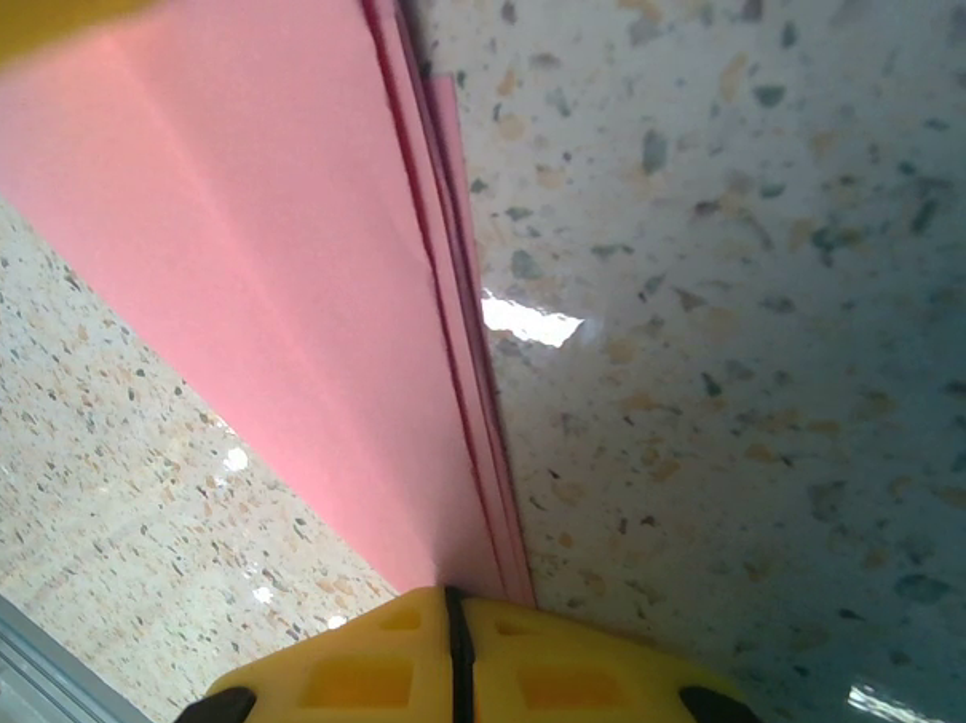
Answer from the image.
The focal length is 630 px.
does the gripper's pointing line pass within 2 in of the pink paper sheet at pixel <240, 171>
No.
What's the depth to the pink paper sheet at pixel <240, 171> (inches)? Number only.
2.9
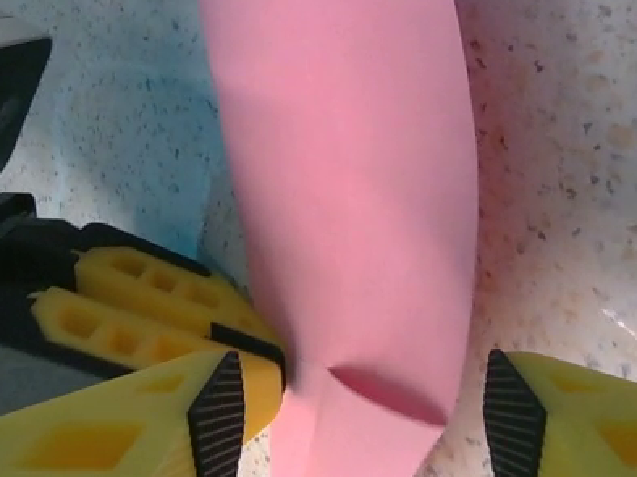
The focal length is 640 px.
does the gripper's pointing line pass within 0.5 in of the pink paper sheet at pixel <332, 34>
No.
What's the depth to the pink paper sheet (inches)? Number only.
6.0
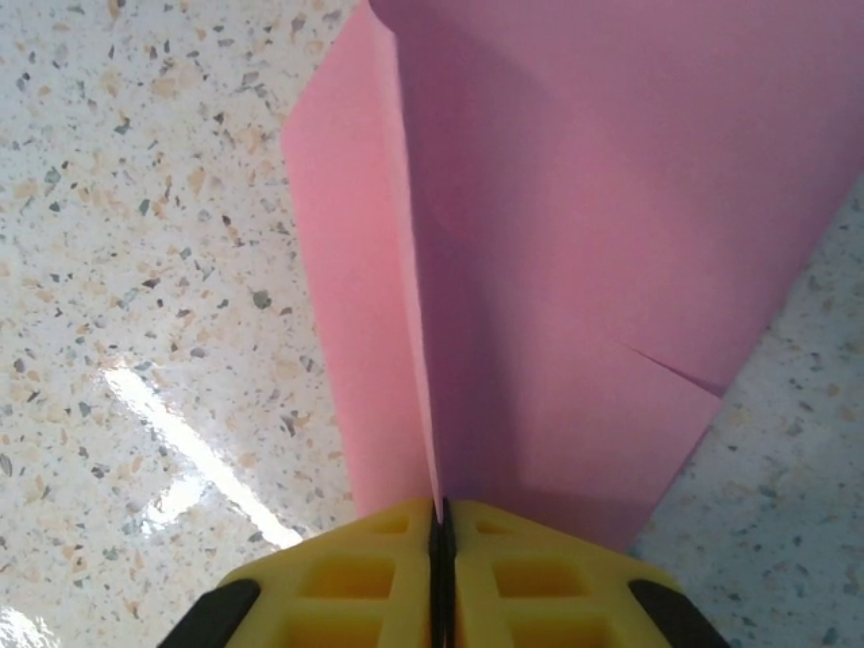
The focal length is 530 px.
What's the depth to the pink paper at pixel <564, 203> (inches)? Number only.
3.7
